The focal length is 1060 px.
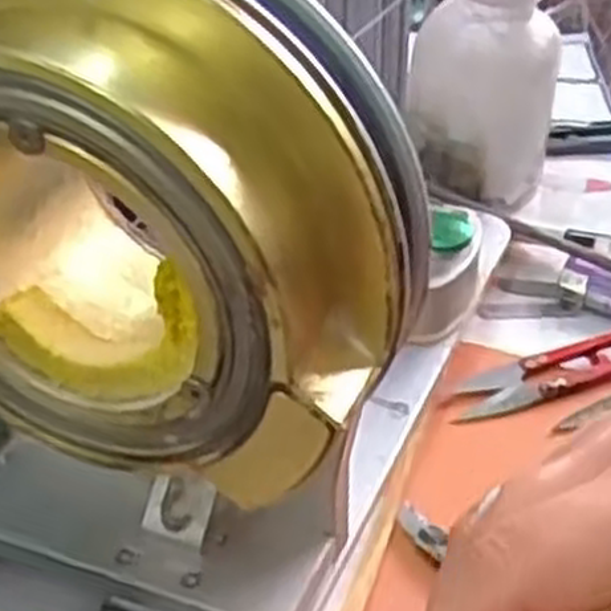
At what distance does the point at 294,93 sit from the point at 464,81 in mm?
285

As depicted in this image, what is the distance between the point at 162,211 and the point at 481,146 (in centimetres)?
30.3

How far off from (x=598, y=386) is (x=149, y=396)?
8.74 inches

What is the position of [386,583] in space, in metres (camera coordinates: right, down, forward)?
(0.025, 0.085, 0.324)

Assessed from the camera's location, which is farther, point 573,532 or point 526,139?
point 526,139

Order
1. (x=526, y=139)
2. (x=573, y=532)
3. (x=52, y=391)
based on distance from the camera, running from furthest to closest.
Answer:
(x=526, y=139), (x=52, y=391), (x=573, y=532)

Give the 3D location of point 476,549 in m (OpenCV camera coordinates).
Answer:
(0.033, 0.047, 0.203)

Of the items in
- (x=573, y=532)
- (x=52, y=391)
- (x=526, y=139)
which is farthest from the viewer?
(x=526, y=139)

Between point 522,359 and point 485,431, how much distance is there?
0.039 metres

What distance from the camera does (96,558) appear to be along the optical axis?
29.4cm

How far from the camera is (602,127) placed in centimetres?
55.1

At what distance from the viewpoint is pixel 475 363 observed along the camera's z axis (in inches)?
16.02

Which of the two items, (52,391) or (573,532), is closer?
(573,532)

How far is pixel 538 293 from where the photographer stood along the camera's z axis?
0.448m

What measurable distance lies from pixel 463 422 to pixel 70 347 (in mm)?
188

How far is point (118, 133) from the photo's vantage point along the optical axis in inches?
7.17

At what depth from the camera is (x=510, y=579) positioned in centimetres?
19.3

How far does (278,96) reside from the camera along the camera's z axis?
0.188 m

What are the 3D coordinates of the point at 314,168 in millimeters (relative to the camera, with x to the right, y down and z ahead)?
(2, -25, 194)

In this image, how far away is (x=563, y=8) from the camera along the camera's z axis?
0.666 m

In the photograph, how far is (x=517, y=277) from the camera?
1.496ft

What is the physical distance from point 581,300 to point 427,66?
0.124 metres
